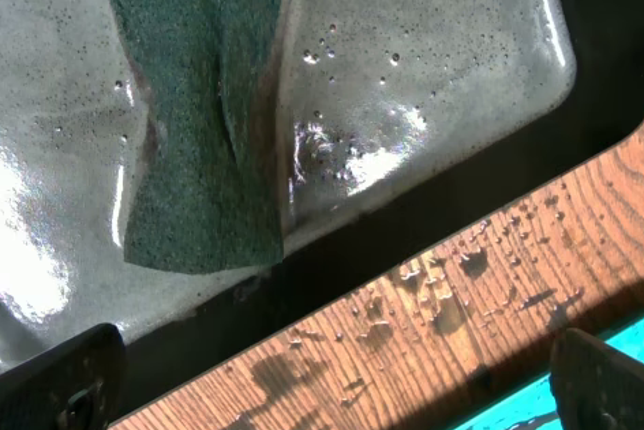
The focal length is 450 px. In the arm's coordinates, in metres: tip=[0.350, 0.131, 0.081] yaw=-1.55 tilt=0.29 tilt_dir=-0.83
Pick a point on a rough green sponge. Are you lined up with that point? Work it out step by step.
Rough green sponge: at (195, 14)
Going straight down, the gripper lands at: (291, 224)
Offset right in the picture ≈ -0.029 m
Offset up in the picture ≈ 0.072 m
Picture right, in the arm's axes = (cos(yaw), sin(yaw)) = (cos(-1.55), sin(-1.55)) = (0.021, -1.000)
Picture up, in the arm's axes = (-sin(yaw), cos(yaw)) = (1.000, 0.021)
Move = offset right * picture right + offset up * picture up = -0.029 * (0.021, -1.000) + 0.072 * (1.000, 0.021) = (0.071, 0.031) m
New position = tip + move = (0.350, 0.131) + (0.071, 0.031) = (0.421, 0.162) m
Distance to move = sqrt(0.071^2 + 0.031^2) = 0.077 m
Lined up (within 0.02 m)? 0.077 >= 0.02, so no
